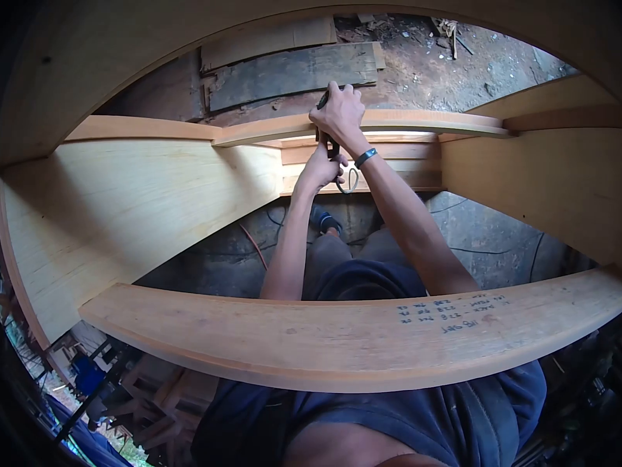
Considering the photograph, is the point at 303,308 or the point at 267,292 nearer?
the point at 303,308

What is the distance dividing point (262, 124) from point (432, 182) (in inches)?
39.88

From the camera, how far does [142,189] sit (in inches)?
14.90

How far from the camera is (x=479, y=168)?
735 mm

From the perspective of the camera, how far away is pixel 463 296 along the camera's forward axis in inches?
8.44

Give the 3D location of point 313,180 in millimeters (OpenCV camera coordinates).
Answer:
(5, -95, 421)

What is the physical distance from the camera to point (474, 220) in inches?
49.22

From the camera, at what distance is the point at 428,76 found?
1131mm

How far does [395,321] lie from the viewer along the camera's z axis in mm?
201

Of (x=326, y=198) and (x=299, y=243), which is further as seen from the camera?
(x=326, y=198)

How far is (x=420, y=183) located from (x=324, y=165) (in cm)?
98.8

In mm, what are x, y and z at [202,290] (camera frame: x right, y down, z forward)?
(-927, 486, 1839)

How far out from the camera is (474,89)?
1.091m

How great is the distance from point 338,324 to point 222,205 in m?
0.602

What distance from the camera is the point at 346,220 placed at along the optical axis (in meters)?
1.404

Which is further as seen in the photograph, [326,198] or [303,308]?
[326,198]

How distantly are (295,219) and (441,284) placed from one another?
10.18 inches

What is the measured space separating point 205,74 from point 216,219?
51.64 inches

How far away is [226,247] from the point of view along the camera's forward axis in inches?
62.07

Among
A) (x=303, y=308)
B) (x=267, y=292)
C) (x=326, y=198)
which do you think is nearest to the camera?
(x=303, y=308)

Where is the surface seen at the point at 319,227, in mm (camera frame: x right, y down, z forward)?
(50, -33, 1394)

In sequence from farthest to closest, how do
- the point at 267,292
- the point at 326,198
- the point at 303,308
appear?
1. the point at 326,198
2. the point at 267,292
3. the point at 303,308

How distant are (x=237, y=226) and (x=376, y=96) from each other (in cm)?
120.6
